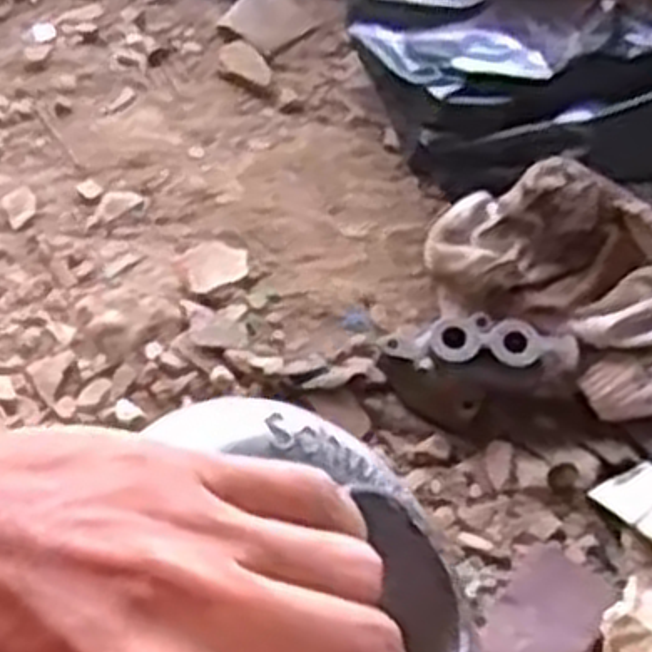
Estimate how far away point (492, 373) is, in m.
0.797
